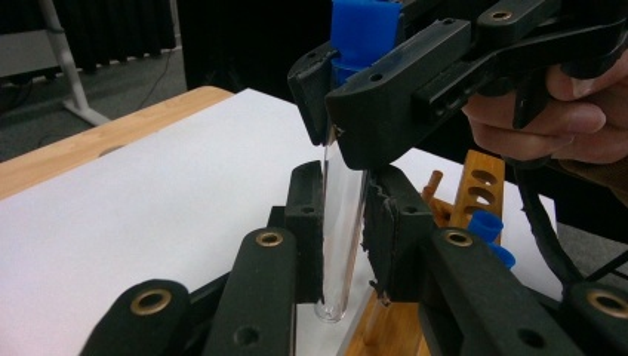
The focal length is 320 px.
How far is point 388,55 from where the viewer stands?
0.078 m

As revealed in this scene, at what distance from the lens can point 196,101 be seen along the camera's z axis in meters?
0.558

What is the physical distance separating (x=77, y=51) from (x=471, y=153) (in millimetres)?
2313

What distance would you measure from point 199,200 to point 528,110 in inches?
11.92

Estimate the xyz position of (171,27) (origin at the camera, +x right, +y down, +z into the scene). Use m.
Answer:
(-1.054, -1.111, 2.349)

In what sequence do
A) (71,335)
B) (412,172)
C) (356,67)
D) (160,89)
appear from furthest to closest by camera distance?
(160,89)
(412,172)
(71,335)
(356,67)

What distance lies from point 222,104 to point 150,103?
1.515 metres

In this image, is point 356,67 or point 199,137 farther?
point 199,137

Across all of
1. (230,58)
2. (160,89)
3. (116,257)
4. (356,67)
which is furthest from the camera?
(160,89)

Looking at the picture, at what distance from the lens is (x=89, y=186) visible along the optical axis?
336 mm

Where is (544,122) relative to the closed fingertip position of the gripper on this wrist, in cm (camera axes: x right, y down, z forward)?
(9.6, -3.3, 3.2)

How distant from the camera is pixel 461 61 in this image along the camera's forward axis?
3.39 inches

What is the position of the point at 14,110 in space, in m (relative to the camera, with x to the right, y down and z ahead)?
(-1.463, -0.332, 1.556)

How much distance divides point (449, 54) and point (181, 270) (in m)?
0.264

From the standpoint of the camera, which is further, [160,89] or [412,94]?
[160,89]

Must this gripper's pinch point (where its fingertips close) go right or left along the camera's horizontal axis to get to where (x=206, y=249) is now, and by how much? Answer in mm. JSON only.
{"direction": "left", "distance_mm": 107}

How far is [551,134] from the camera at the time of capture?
0.150 meters

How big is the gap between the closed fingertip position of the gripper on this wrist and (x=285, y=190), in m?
0.261

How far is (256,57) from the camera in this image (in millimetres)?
1221

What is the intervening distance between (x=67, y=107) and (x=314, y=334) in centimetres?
189.2

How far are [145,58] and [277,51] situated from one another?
1.618m

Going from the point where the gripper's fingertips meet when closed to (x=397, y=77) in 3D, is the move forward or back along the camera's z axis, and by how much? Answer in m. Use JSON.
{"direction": "back", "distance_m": 0.040}

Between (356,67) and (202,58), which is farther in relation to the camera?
(202,58)

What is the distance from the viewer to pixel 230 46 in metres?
1.271

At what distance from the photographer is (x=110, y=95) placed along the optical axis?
1.799 metres

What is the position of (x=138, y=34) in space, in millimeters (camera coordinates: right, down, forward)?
(-1184, -967, 2148)

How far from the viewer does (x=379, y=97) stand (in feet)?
0.238
